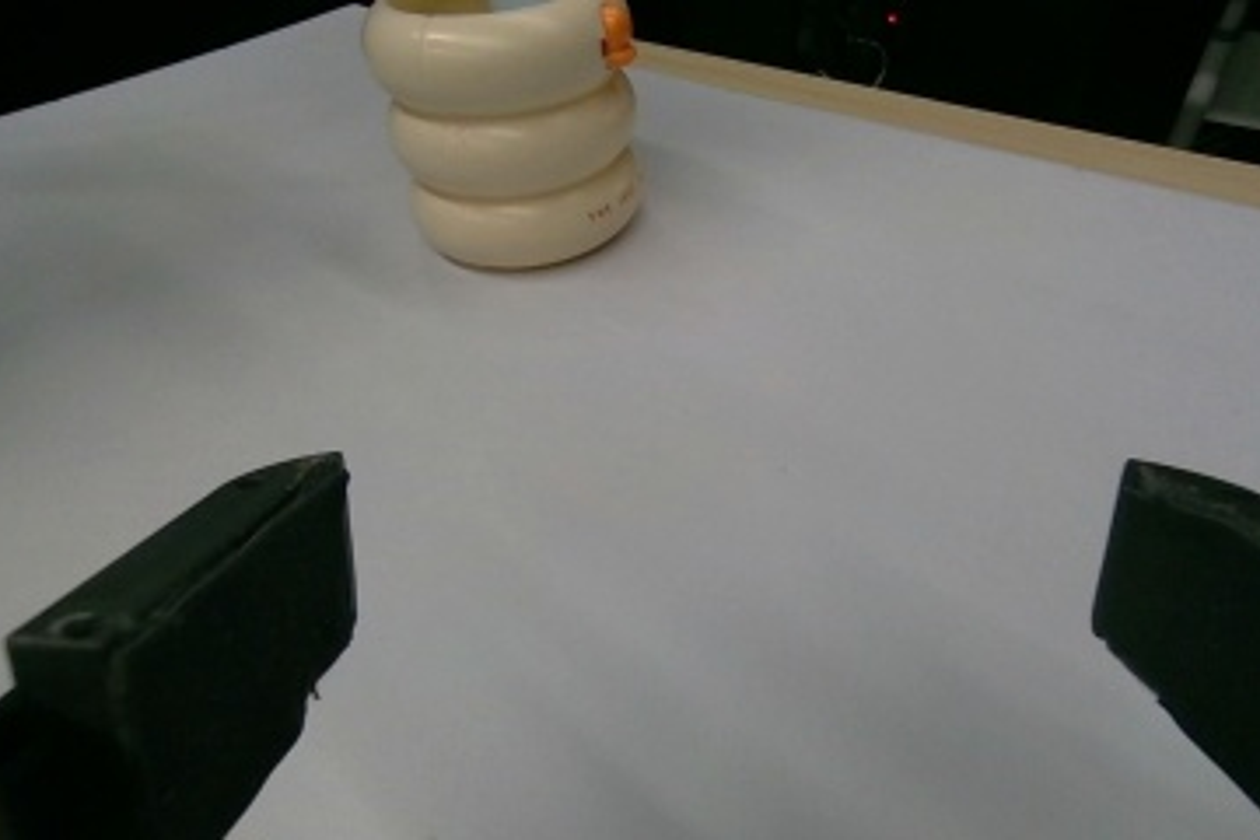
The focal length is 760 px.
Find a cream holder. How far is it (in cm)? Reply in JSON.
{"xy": [509, 148], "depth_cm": 28.3}
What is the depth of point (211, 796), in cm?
6.4
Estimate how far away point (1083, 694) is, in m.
0.170
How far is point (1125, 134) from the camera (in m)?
1.361
